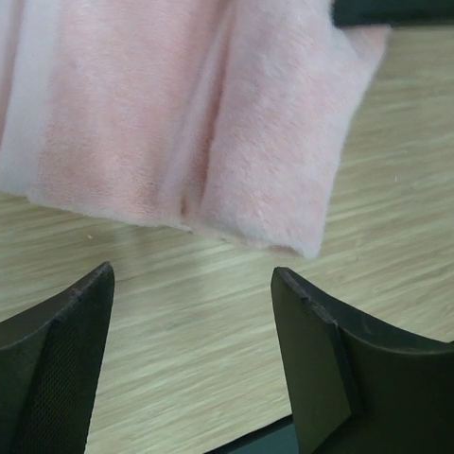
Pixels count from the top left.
Q1. gap between jaw tips and the large plain salmon-pink terry towel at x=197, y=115? I need it in millimetres. A rough figure will do.
A1. The separation between the fingertips and the large plain salmon-pink terry towel measures 84 mm.

